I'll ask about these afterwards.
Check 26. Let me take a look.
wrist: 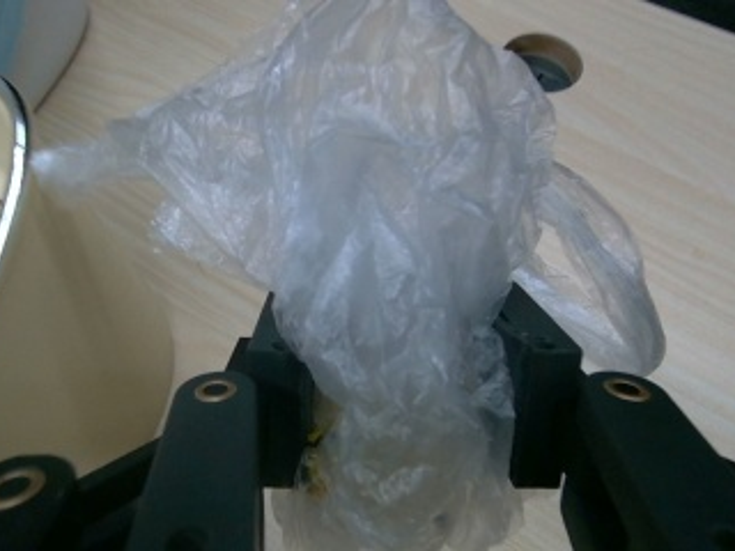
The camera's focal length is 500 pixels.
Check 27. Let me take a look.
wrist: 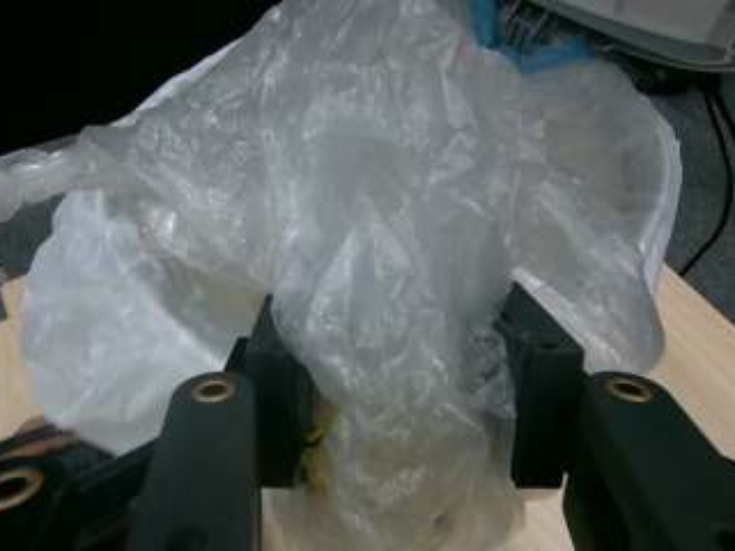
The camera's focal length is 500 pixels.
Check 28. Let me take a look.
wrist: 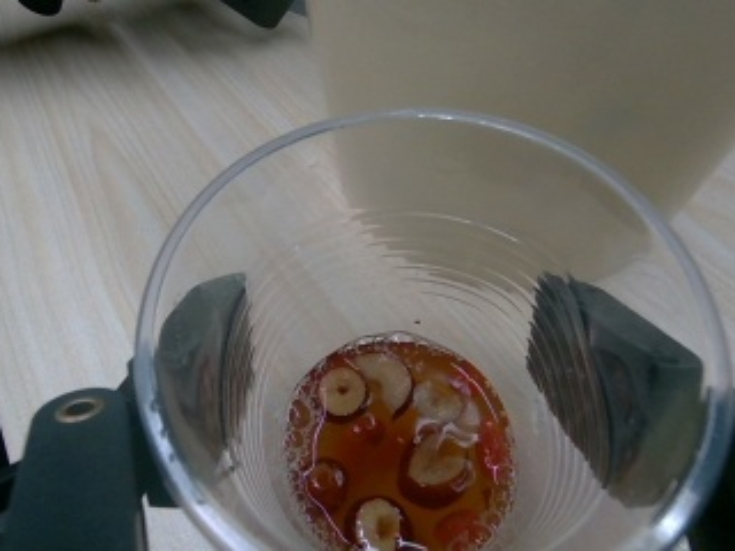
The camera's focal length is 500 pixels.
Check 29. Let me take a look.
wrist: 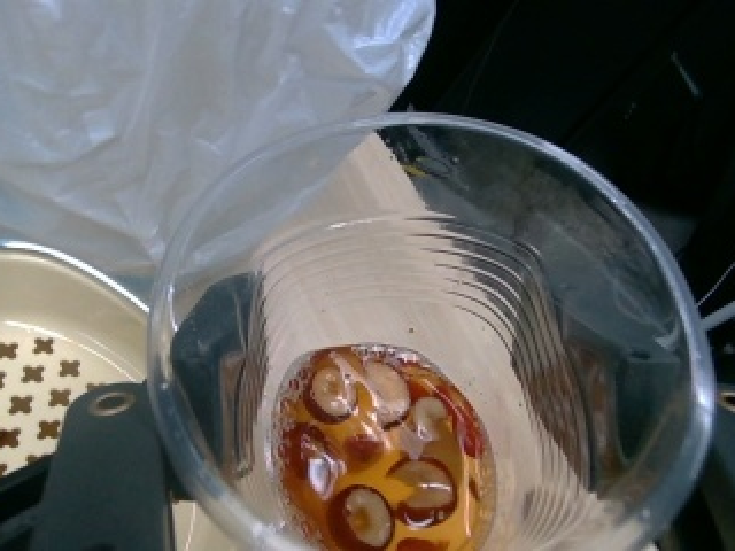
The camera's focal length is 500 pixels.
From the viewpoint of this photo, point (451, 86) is 172.1 centimeters away.
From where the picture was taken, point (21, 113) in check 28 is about 23.7 centimeters away.
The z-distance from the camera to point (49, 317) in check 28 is 16.8 centimeters.
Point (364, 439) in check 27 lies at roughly 7.7 centimeters from the camera.
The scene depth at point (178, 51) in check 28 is 26.6 centimeters.
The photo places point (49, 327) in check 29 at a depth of 17.5 centimeters.
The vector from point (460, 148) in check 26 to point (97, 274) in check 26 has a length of 13.4 centimeters.
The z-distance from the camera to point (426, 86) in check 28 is 11.3 centimeters.
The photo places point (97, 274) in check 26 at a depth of 16.5 centimeters.
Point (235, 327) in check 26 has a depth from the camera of 24.1 centimeters.
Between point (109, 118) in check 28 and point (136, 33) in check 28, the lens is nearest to point (109, 118) in check 28.
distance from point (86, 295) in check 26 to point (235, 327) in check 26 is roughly 8.9 centimeters
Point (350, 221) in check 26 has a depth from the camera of 8.2 centimeters.
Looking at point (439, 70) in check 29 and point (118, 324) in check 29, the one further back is point (439, 70) in check 29.
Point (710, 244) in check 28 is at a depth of 18.4 centimeters.
